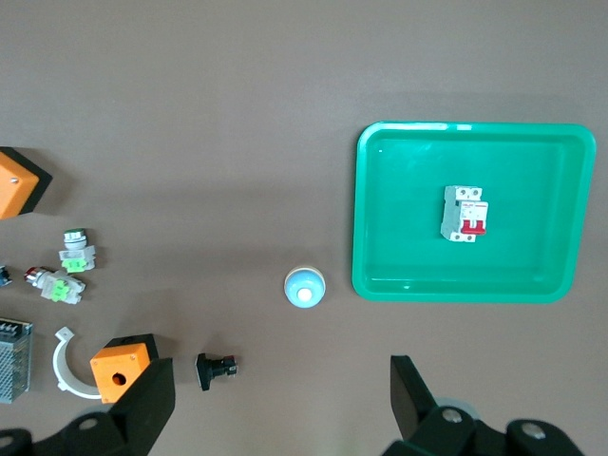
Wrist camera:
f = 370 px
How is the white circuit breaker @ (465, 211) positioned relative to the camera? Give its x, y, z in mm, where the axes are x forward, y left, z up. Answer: (491, -214, 24)
